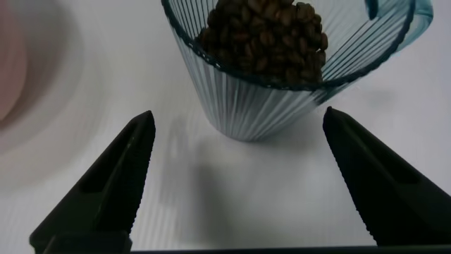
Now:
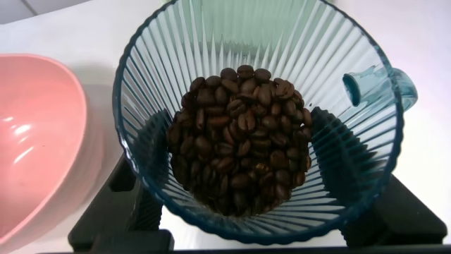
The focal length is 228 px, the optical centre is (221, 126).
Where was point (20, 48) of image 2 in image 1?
out of view
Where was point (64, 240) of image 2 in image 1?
[12, 164]
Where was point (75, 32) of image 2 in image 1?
out of view
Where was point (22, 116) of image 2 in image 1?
out of view
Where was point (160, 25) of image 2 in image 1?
out of view
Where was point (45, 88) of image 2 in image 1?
out of view
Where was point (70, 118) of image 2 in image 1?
out of view
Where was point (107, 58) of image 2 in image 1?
out of view
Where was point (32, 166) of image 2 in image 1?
out of view
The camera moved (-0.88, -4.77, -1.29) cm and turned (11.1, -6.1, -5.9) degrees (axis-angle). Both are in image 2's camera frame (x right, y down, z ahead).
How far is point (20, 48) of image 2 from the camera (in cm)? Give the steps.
In image 1: out of view, so can't triangulate
Estimated depth ~ 28.4 cm
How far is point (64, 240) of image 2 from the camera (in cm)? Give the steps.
In image 1: (12, 164)
Lens distortion: small
Corrected for the turn = (12, 164) rotated by (-11.1, 6.1, 5.9) degrees = (41, 186)
Parallax in y = 186 - 240 = -54 px
Pixels from centre = 186 - 126 = 60 px
Depth = (focal length * move down - pixels from centre * move ahead) / parallax = (228 * (-4.77) - 60 * (-1.29)) / (-54) = (-1087.56 - (-77.4)) / (-54) = -1010.16 / (-54) = 18.7 cm
